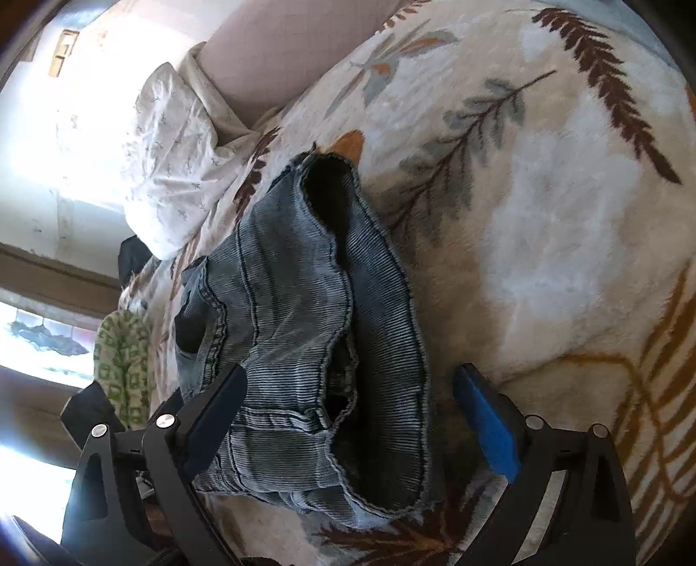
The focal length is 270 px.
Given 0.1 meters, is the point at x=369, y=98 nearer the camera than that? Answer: no
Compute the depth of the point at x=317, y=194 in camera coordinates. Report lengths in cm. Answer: around 13 centimeters
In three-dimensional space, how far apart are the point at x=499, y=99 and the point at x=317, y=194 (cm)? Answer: around 13 centimeters
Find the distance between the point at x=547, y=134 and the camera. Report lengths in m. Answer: around 0.09 meters
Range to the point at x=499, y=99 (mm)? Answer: around 115 millimeters
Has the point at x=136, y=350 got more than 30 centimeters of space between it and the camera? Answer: yes
